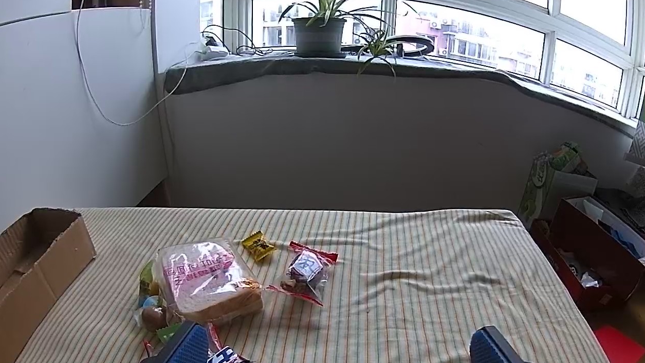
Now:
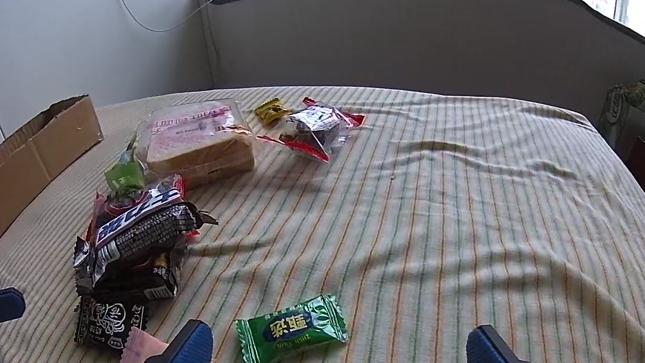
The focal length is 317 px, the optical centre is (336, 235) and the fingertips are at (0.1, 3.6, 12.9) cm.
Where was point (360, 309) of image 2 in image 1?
out of view
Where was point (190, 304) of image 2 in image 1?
out of view
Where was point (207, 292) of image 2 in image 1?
out of view
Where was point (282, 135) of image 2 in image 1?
[283, 284]
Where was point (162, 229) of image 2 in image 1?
out of view
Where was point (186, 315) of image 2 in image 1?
out of view
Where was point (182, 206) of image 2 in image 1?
out of view
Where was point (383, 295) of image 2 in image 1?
out of view
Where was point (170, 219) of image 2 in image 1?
out of view
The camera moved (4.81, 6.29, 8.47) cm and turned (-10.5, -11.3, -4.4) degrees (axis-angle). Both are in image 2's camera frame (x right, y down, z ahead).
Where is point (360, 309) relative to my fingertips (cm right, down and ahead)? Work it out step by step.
Same point in image 1: out of view, so can't triangulate
Depth by eye ~ 14.0 cm
Right of the camera = (x - centre x) * depth / focal length = (360 - 336) * 14.0 / 317 = 1.1 cm
Down from the camera = (y - centre y) * depth / focal length = (309 - 235) * 14.0 / 317 = 3.3 cm
Offset = (right, down, depth) - fingertips = (1.1, 3.3, 14.0) - (0.1, 3.6, 12.9) = (1.0, -0.3, 1.1) cm
Would the fingertips close on that exact spot? maybe
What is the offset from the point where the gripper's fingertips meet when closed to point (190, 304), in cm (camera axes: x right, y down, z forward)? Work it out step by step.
Same point in image 1: out of view, so can't triangulate
Depth by eye ~ 14.5 cm
Right of the camera ~ -7.3 cm
Down from the camera ~ 3.5 cm
Offset = (right, down, depth) - fingertips = (-7.3, 3.5, 14.5) - (0.1, 3.6, 12.9) = (-7.4, -0.1, 1.6) cm
Would the fingertips close on that exact spot? no
